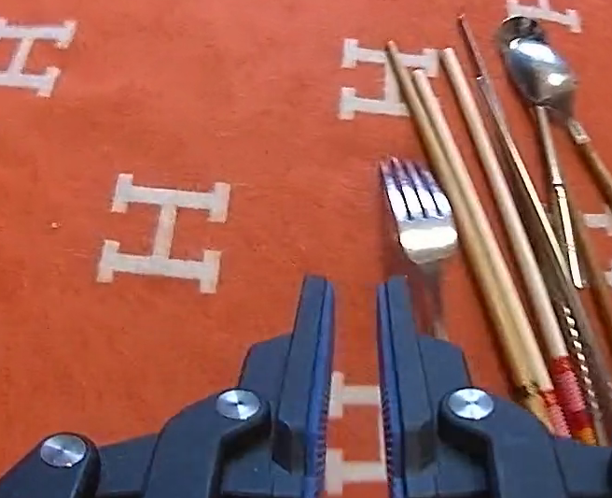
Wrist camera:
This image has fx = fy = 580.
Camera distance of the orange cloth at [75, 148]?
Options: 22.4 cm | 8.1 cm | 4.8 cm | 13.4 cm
22.4 cm

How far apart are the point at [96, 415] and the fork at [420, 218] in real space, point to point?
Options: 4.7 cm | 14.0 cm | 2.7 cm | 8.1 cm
14.0 cm

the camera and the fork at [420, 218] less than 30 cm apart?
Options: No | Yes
Yes

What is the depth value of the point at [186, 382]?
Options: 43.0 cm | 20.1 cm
20.1 cm

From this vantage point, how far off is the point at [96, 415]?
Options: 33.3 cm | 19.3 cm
19.3 cm

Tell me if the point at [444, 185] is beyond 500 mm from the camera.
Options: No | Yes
No

